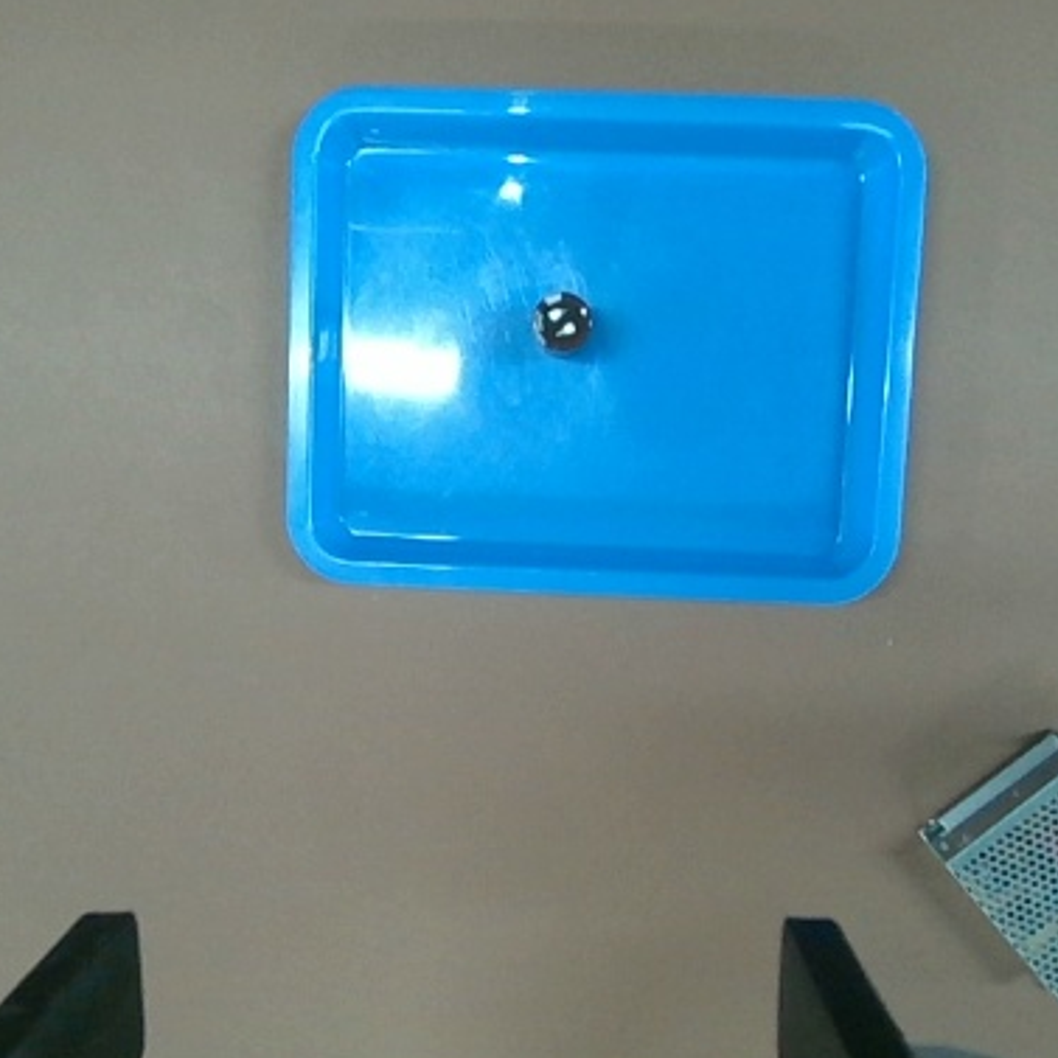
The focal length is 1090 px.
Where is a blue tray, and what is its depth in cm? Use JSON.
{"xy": [604, 116], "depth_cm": 57.1}
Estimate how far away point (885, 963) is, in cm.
64.8
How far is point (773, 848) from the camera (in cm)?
64.2
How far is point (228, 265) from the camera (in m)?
0.614
